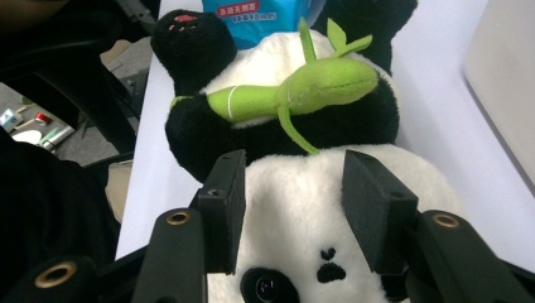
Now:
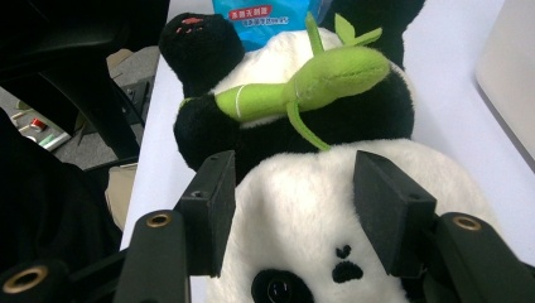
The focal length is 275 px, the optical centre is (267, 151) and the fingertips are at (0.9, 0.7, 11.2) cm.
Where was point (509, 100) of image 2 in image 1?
[494, 97]
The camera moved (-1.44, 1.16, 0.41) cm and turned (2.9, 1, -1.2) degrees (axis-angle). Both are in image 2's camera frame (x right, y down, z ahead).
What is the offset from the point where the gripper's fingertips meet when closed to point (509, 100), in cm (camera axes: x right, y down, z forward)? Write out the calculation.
Same point in image 1: (494, 97)
Lens distortion: small
Without the rotation = (494, 97) rotated by (-2.9, -1, 1.2) degrees = (485, 117)
Parallax in x = 485 − 509 = -24 px
Pixels from centre = 485 − 267 = 218 px
Depth = (focal length × move right − pixels from centre × move ahead) ÷ parallax = (275 × (-1.44) − 218 × 0.41) ÷ (-24) = (-396 − 89.38) ÷ (-24) = -485.38 ÷ (-24) = 20.2 cm
Right of the camera = (x − centre x) × depth ÷ focal length = (509 − 267) × 20.2 ÷ 275 = 17.8 cm
Down from the camera = (y − centre y) × depth ÷ focal length = (100 − 151) × 20.2 ÷ 275 = -3.7 cm
From the fingertips = (right, down, depth) − fingertips = (17.8, -3.7, 20.2) − (0.9, 0.7, 11.2) = (16.9, -4.4, 9.0) cm
Would the fingertips close on that exact spot? no
